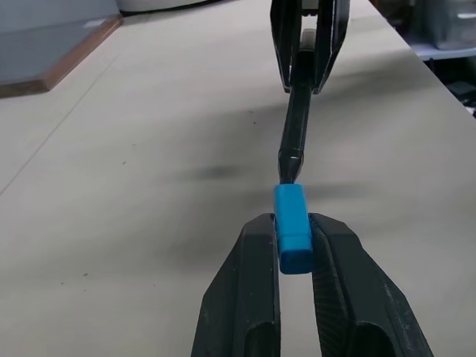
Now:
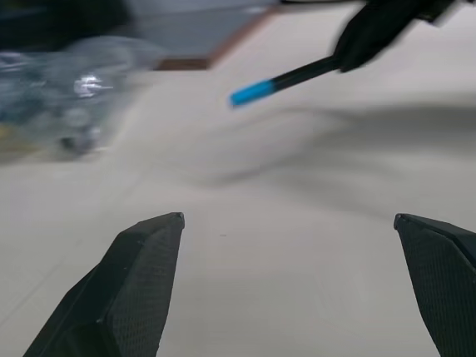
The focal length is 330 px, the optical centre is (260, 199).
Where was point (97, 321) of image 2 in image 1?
on the gripper
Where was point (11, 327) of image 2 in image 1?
out of view
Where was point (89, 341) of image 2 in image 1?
on the gripper
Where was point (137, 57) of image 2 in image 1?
out of view
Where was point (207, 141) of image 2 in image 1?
[54, 171]
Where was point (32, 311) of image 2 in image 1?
out of view
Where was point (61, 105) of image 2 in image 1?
out of view
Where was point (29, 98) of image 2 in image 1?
out of view
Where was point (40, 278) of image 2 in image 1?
out of view
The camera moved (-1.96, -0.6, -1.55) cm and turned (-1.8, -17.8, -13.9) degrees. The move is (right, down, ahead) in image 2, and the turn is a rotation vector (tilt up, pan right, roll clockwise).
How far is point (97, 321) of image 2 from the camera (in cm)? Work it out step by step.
Same point in image 1: it moves with the camera, so can't triangulate
Depth by eye ≈ 5.6 cm
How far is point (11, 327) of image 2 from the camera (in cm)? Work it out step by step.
Same point in image 1: out of view, so can't triangulate
Depth by eye ≈ 21.2 cm
